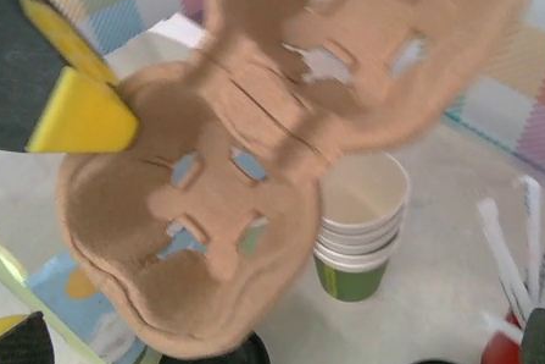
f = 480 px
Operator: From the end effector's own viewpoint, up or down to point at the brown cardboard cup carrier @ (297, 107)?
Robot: up
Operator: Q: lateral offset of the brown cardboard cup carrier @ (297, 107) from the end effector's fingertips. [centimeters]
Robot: 0.5 right
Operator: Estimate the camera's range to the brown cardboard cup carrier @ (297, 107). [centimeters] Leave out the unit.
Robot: 17.3
